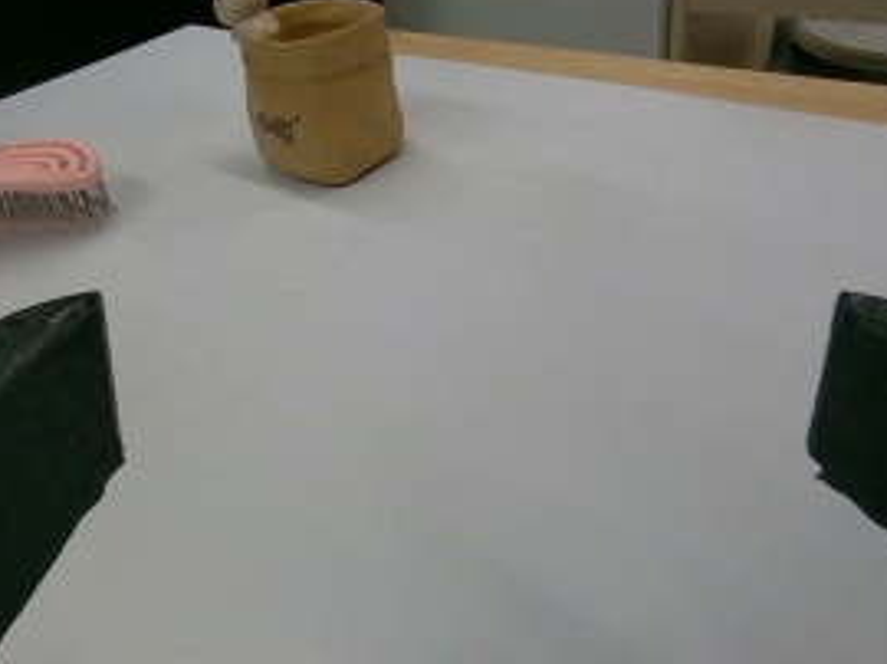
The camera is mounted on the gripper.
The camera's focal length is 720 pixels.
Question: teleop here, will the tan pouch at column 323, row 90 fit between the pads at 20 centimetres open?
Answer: Yep

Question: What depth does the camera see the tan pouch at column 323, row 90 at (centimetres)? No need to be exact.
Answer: Roughly 34 centimetres

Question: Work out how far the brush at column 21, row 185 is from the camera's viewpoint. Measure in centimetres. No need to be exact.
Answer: Roughly 36 centimetres

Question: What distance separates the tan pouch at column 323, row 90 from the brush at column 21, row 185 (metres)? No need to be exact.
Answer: Roughly 0.16 metres

